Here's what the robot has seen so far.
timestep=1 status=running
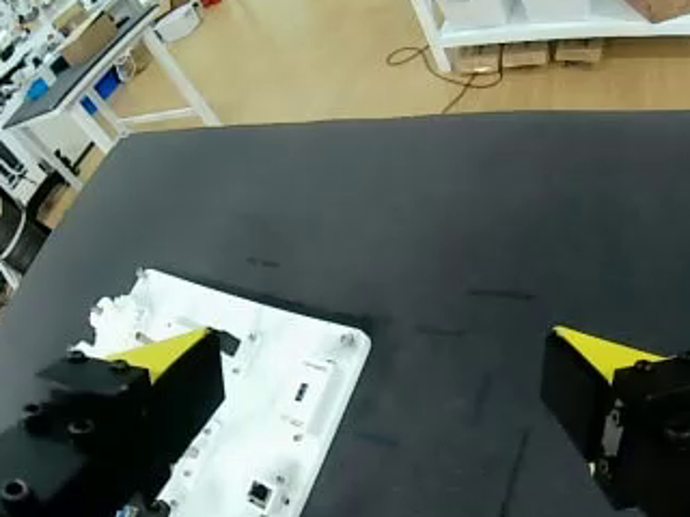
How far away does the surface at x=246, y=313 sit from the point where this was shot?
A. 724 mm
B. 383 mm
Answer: B.
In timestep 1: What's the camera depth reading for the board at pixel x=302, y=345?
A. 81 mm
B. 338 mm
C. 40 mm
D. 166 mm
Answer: B.
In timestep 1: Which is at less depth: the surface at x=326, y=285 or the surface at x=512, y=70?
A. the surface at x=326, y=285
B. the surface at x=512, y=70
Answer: A.
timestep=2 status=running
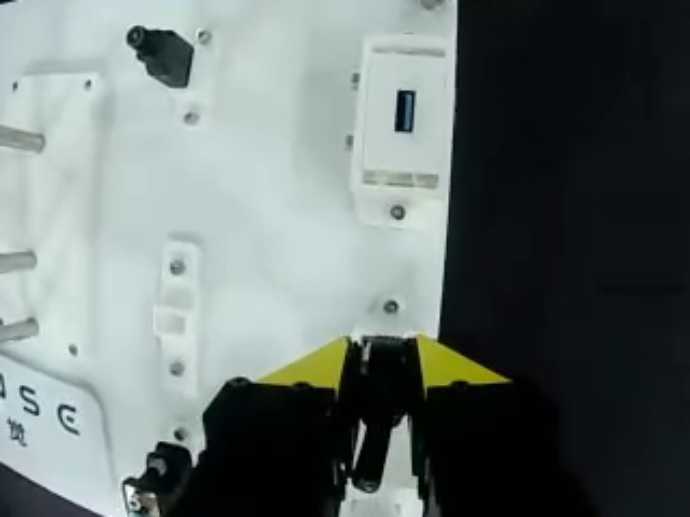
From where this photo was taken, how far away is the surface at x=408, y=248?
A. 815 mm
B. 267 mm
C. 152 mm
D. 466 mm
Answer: C.
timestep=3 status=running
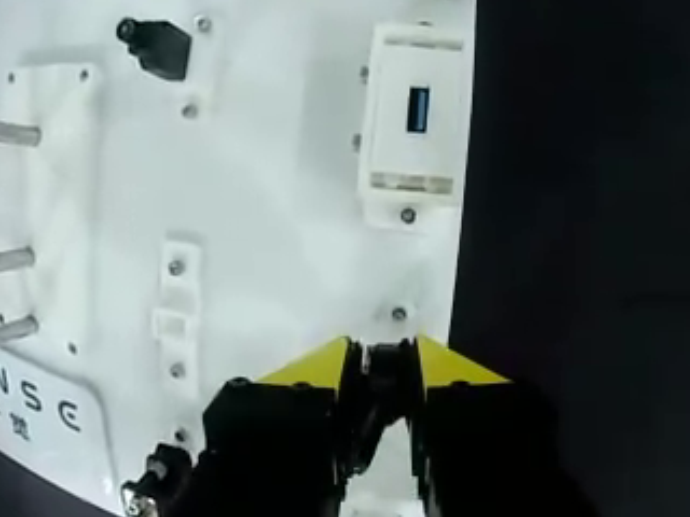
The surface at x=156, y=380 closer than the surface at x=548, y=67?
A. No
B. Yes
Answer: A.
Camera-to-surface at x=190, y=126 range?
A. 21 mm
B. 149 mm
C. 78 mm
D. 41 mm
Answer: B.
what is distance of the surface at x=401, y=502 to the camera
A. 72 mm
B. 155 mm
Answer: B.
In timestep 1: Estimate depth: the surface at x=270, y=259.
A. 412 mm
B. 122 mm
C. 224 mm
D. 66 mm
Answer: A.
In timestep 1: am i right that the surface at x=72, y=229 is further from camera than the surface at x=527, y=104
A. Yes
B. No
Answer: B.
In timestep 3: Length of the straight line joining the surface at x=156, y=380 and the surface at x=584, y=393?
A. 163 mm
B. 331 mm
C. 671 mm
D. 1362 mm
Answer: A.
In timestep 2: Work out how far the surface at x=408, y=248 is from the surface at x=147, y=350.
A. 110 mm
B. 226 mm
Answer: A.
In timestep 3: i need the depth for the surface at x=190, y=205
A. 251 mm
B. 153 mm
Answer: B.
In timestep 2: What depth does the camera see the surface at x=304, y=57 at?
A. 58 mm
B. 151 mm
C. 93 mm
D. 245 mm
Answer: B.
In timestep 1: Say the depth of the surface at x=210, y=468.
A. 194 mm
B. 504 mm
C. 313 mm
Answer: C.
